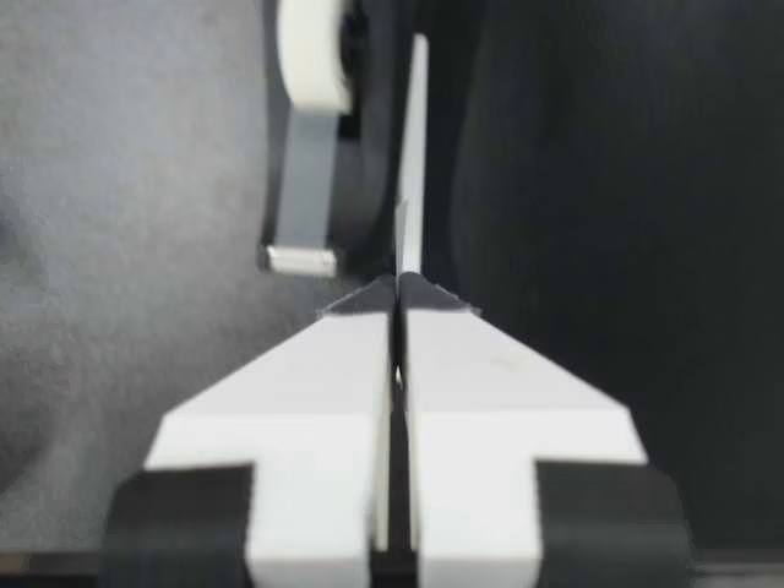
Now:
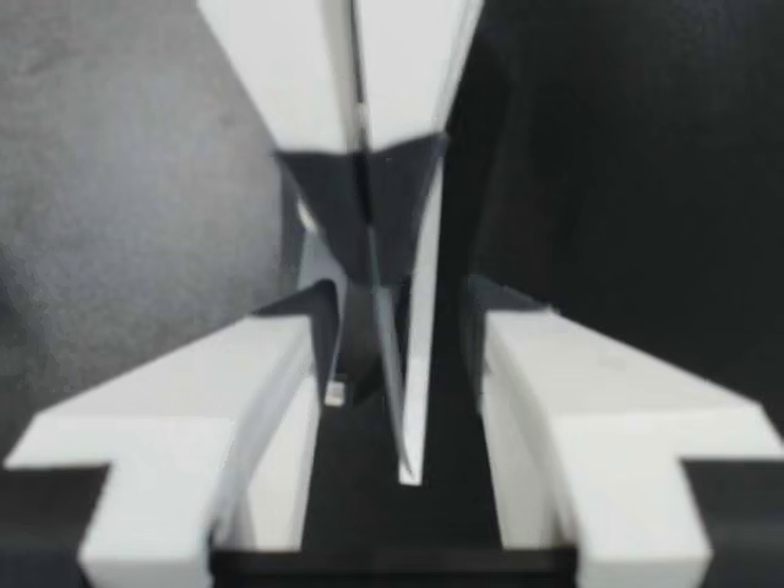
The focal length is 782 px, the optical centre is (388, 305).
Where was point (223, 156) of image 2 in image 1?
[211, 57]
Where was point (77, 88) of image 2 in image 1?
out of view
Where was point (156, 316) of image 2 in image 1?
[145, 223]
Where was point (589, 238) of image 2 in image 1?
[579, 119]
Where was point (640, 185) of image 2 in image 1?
[627, 63]
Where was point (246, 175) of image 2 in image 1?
[234, 76]
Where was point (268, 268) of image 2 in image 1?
[258, 169]
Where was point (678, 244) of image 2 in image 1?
[667, 120]
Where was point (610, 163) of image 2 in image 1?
[597, 43]
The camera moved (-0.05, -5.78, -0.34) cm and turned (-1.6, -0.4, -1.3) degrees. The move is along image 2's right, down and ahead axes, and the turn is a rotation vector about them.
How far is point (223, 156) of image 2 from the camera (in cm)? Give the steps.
Same point in image 1: (211, 57)
Lens distortion: small
Without the rotation = (211, 57) rotated by (1.6, 0.4, 1.3) degrees = (221, 29)
Parallax in y = 29 - 156 = -127 px
Pixels from centre = 29 - 305 = -276 px
Depth = (focal length × move down - pixels from centre × move ahead) / parallax = (782 × (-5.78) - (-276) × (-0.34)) / (-127) = (-4519.96 - 93.84) / (-127) = -4613.8 / (-127) = 36.3 cm
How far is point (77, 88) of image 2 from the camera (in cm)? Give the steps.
Same point in image 1: out of view, so can't triangulate
Estimated depth ≈ 37.5 cm
